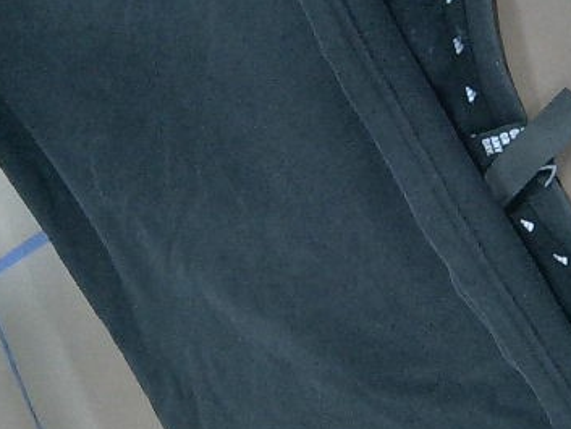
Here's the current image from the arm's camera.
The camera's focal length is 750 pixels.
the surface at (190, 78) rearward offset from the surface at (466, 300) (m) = 0.093
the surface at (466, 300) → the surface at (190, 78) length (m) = 0.195
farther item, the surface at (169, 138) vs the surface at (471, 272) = surface at (169, 138)
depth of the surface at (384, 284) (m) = 0.359
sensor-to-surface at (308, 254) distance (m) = 0.390
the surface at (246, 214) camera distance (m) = 0.416
